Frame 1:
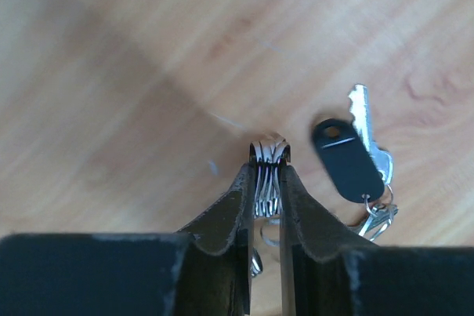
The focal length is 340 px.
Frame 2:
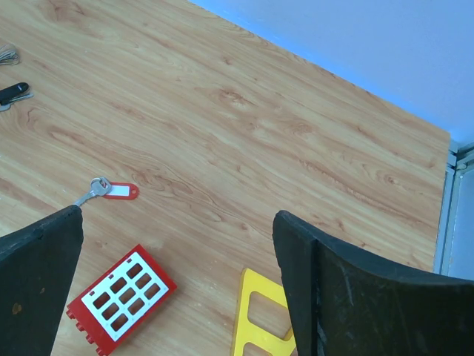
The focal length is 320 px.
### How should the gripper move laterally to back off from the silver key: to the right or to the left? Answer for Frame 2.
right

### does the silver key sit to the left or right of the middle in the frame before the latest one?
right

